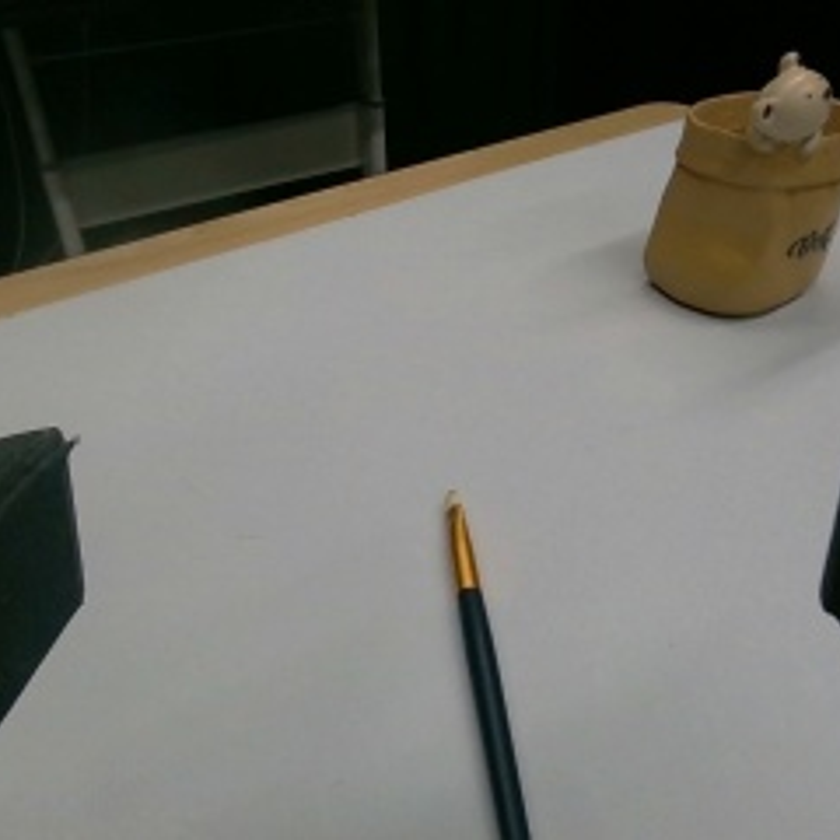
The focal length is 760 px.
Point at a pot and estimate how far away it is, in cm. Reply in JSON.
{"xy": [754, 211], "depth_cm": 31.3}
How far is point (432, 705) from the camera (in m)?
0.198
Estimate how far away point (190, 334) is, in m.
0.356
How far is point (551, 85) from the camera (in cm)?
176.3
